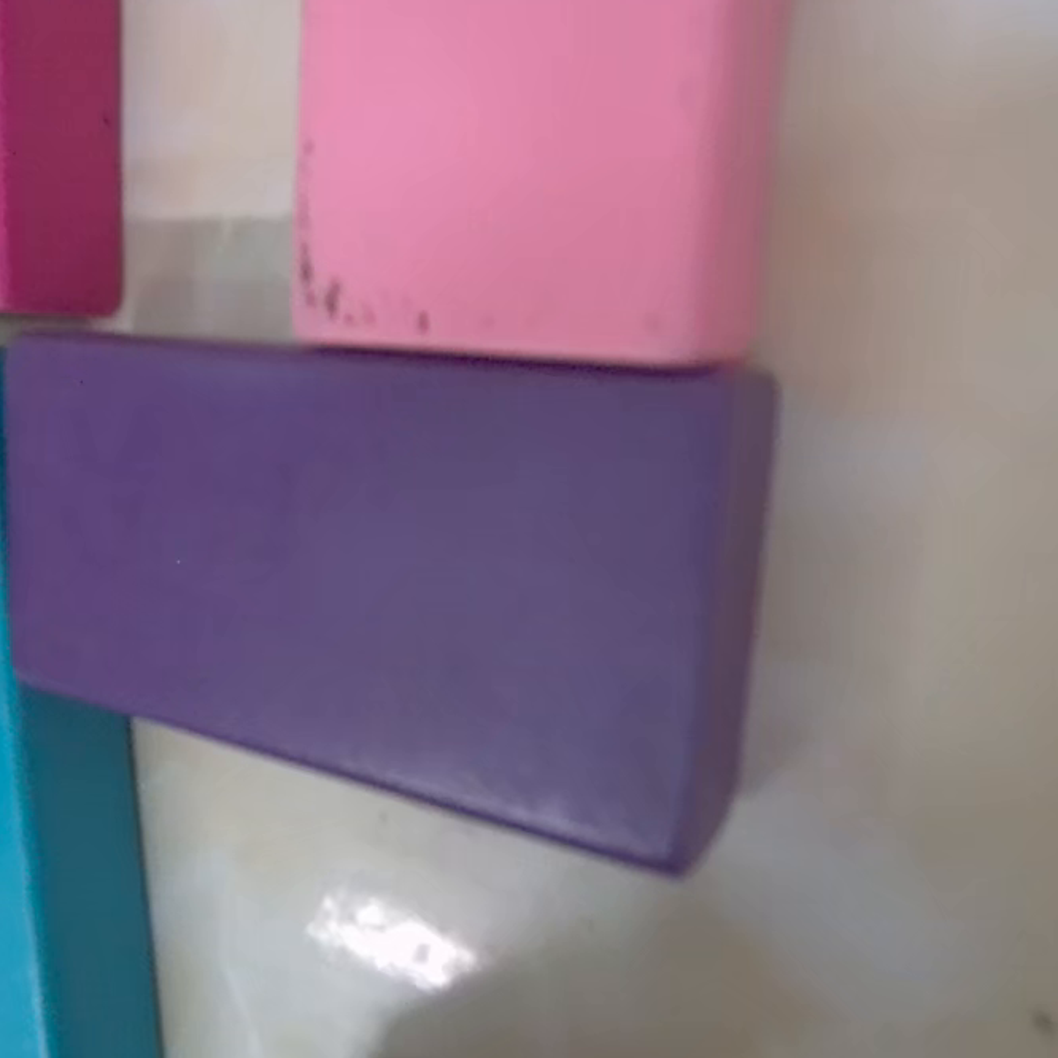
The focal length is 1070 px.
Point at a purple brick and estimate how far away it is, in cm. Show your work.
Position in the image: (410, 572)
Opposite edges: (369, 783), (392, 355)
Size in the image = √((392 - 369)² + (783 - 355)²) = 429 px
Real size ≈ 2.8 cm
Distance = focal length · real size / size in the image = 1070 · 2.8 / 429 = 7.0 cm
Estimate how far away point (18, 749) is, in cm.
9.7
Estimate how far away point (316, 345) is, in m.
0.077
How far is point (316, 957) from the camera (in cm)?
10.2
